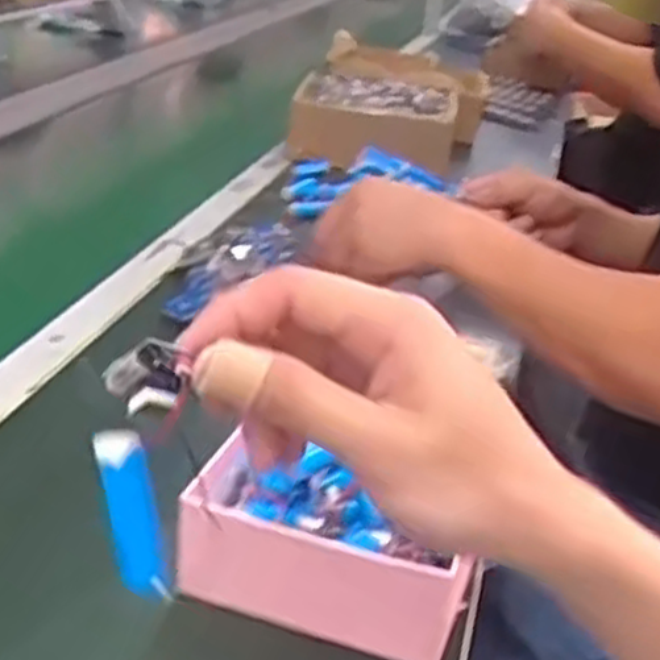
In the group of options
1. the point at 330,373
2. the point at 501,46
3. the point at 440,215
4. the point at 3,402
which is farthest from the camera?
the point at 501,46

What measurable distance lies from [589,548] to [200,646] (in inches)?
9.51

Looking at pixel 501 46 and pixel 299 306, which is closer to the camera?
pixel 299 306

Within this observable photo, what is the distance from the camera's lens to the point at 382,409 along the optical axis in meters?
0.296

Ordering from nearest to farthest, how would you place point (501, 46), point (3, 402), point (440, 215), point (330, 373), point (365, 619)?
point (330, 373), point (365, 619), point (3, 402), point (440, 215), point (501, 46)

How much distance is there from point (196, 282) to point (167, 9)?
1463 mm

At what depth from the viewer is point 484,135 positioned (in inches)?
51.79

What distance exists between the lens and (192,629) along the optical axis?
18.86 inches

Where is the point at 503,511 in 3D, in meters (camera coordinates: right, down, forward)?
(0.053, 0.055, 0.295)

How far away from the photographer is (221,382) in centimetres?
29.4

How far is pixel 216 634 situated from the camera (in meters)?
0.478

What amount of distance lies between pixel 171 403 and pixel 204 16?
6.301 feet

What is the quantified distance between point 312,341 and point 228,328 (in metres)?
0.026

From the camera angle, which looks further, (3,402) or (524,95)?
(524,95)

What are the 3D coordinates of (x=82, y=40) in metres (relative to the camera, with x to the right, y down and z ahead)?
(-0.432, -0.506, 1.732)

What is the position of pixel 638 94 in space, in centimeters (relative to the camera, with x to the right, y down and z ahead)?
(44.0, -33.7, 138.3)

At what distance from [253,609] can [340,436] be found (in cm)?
21.1

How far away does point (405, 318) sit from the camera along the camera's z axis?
30.3cm

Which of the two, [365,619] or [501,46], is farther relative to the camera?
[501,46]

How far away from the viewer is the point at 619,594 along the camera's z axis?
310 millimetres

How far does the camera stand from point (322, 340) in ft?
0.996

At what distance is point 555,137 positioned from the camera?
134.5 cm

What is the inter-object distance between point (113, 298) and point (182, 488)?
1.089 feet
